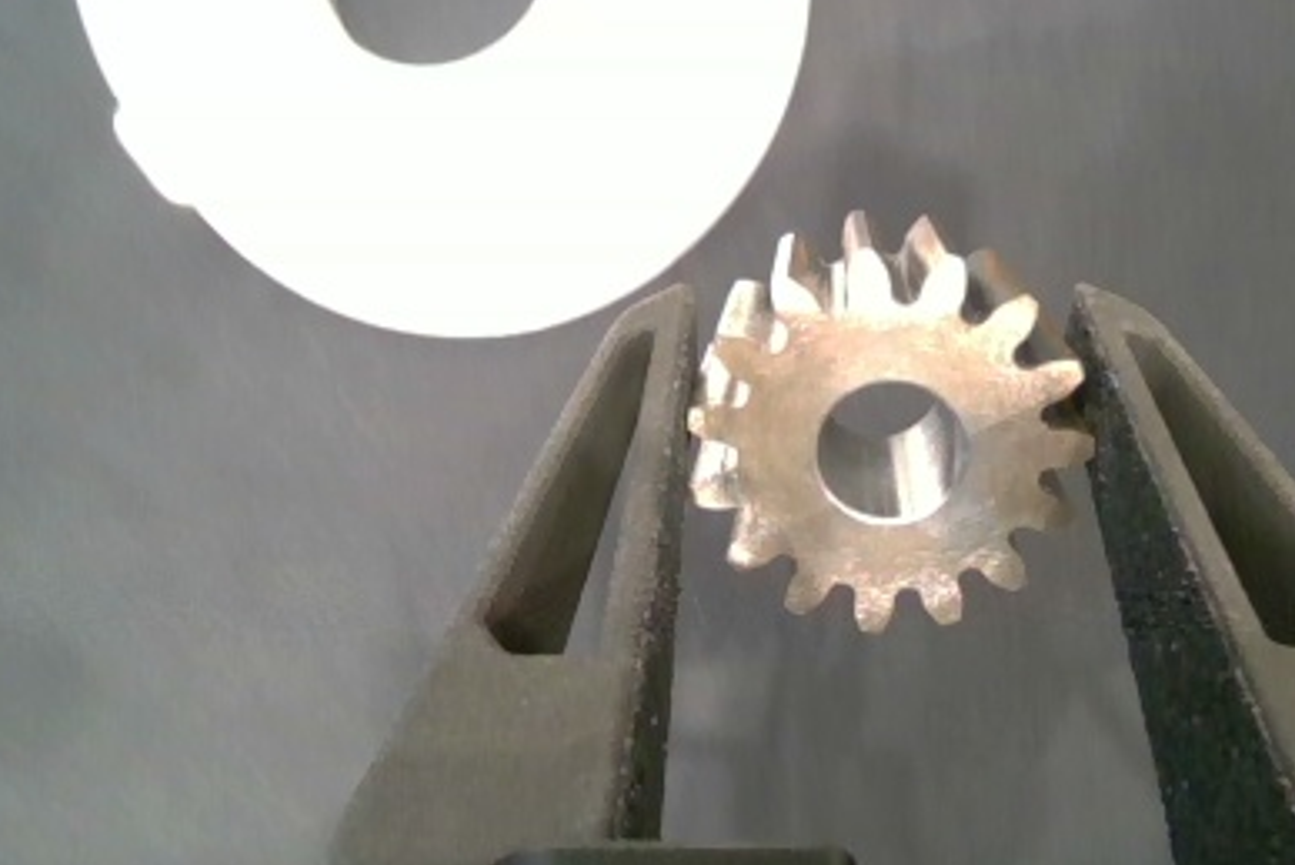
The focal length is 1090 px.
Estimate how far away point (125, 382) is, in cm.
22.6
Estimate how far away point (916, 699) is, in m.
0.23
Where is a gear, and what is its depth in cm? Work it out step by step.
Pixel: (892, 509)
Edge pixels: (725, 315), (1015, 530)
Size in the image = √((1015 − 725)² + (530 − 315)²) = 361 px
Actual size ≈ 3.7 cm
Depth = focal length × actual size ÷ size in the image = 1090 × 3.7 ÷ 361 = 11.2 cm
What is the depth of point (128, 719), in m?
0.24
